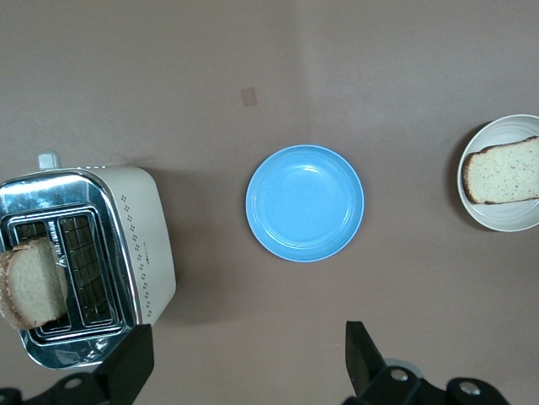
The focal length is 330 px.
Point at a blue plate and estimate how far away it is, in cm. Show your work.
Location: (304, 202)
Edge pixels: (246, 203), (363, 203)
Span in the image = 363 − 246 = 117 px
True span ≈ 19.7 cm
Depth = focal length × true span ÷ span in the image = 330 × 19.7 ÷ 117 = 55.6 cm
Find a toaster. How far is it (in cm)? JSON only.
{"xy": [99, 213], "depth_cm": 38.3}
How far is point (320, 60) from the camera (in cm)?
53.7
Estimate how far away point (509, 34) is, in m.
0.538
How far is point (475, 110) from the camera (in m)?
0.554
